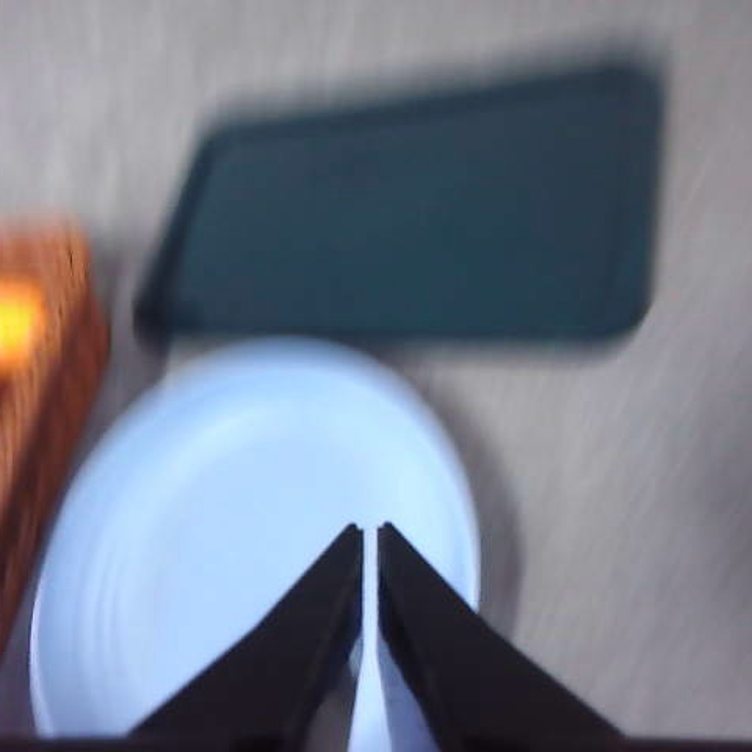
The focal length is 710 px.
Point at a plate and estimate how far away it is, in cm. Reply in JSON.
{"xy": [282, 439], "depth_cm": 32.3}
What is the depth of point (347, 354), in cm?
32.5
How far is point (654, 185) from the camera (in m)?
0.290
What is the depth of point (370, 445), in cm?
30.3
